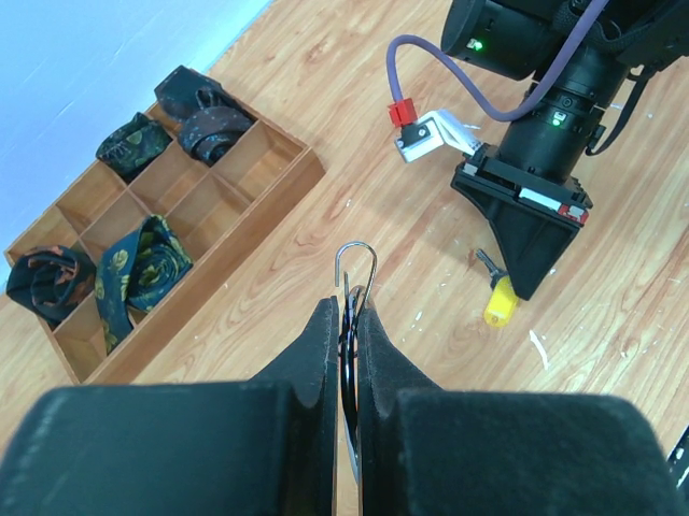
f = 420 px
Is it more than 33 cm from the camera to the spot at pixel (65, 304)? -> Yes
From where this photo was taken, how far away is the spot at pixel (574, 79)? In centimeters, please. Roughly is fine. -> 27
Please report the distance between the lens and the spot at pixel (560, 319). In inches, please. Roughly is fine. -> 14
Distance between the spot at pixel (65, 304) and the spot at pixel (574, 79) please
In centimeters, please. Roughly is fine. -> 52
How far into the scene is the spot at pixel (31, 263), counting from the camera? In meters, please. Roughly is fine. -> 0.47
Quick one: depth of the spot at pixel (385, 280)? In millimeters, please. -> 419
